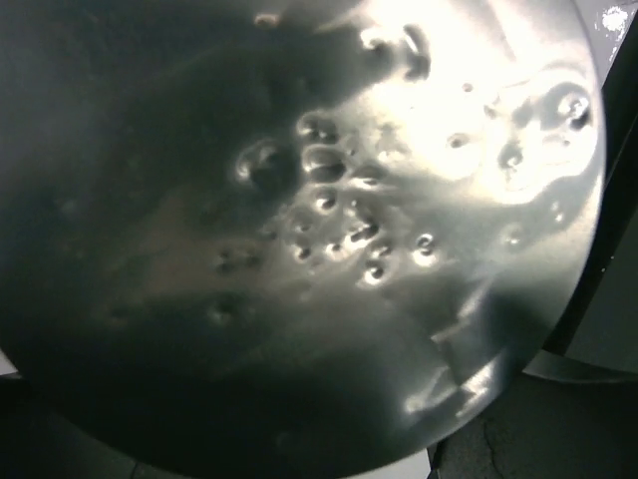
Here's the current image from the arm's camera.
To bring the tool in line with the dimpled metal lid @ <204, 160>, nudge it left.
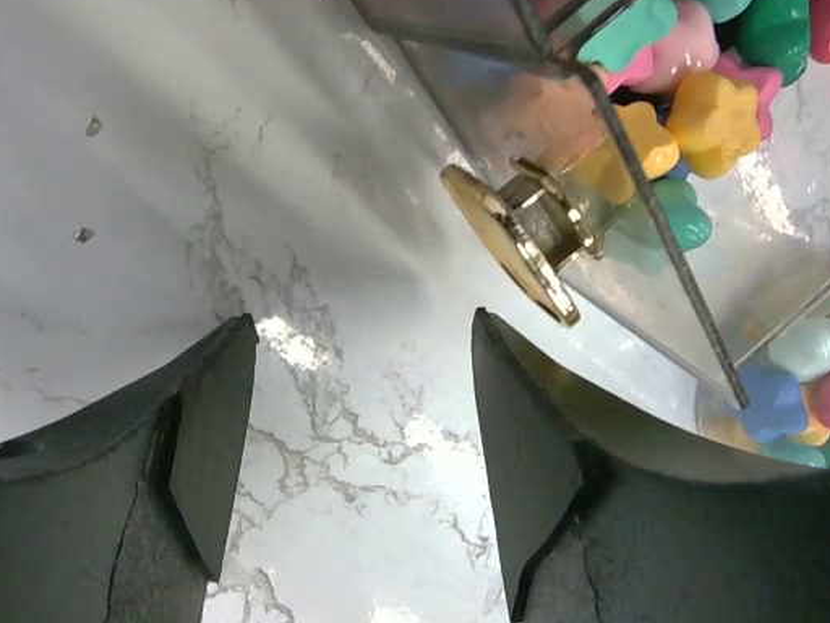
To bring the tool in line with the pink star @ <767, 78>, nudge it right.
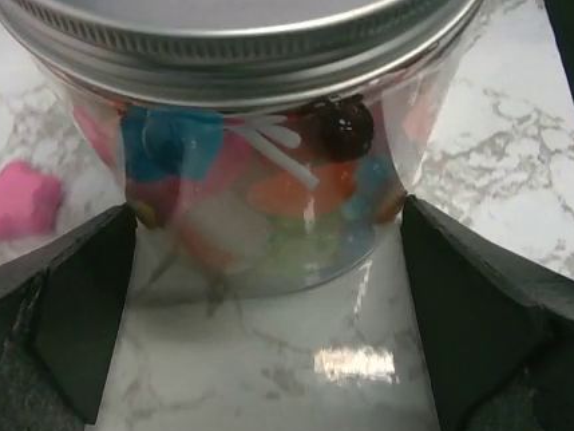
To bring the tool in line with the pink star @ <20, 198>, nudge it left.
